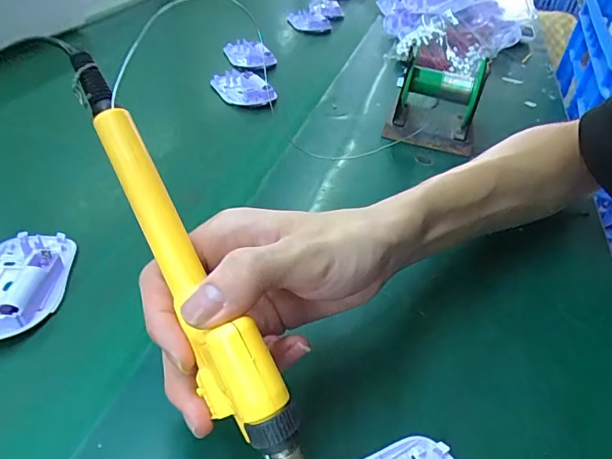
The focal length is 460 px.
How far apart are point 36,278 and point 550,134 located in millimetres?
381

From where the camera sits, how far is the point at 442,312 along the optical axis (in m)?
0.31

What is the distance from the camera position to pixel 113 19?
0.66m

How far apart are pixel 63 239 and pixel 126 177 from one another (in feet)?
0.56

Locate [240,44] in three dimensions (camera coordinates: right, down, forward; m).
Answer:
(-0.089, -0.251, 0.627)

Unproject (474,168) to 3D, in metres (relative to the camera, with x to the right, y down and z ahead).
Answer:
(0.111, -0.040, 0.300)

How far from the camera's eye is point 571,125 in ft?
1.19

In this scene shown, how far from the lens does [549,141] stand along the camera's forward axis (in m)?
0.35

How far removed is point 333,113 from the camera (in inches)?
20.59

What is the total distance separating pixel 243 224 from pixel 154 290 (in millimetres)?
48

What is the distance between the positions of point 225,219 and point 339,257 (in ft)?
0.18

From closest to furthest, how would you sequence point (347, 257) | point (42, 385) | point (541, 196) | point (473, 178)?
point (347, 257), point (42, 385), point (473, 178), point (541, 196)

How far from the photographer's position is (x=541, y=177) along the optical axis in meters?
0.33

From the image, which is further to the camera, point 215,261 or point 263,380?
point 215,261

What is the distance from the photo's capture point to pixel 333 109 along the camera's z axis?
528mm

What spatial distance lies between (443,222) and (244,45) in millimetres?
460

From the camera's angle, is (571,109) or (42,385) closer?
(42,385)

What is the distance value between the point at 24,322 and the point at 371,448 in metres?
0.21

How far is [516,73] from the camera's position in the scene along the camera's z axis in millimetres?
647

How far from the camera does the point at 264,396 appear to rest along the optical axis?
167 millimetres

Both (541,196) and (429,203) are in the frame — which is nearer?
(429,203)

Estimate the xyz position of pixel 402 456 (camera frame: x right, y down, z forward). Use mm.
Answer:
(50, 117, 235)

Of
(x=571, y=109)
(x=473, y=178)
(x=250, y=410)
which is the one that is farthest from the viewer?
(x=571, y=109)
